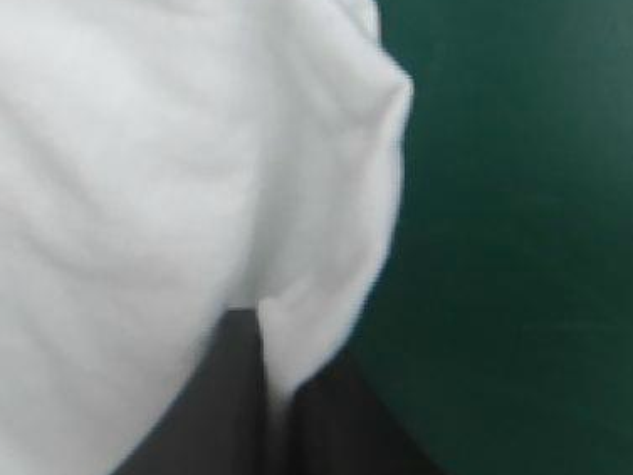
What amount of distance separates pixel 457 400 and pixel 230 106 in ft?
0.201

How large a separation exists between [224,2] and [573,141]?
0.182 feet

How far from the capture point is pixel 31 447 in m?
0.150

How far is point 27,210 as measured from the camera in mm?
136

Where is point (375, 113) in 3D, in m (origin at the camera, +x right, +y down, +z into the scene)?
(0.009, -0.018, 0.122)

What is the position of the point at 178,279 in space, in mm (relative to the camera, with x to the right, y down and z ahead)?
(-22, 7, 130)

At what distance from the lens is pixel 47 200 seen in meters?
0.134

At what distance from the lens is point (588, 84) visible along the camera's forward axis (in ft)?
0.397

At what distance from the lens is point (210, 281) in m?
0.130

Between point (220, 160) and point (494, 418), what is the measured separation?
0.204 feet

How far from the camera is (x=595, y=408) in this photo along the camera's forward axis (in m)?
0.139

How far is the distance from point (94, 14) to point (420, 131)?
0.176 ft

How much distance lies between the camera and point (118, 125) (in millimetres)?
126

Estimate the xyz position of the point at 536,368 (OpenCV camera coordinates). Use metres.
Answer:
(0.035, 0.021, 0.138)

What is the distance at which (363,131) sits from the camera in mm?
123

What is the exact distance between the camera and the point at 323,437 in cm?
8.7

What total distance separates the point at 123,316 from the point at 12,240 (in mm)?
24

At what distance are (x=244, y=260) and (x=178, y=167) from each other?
18mm
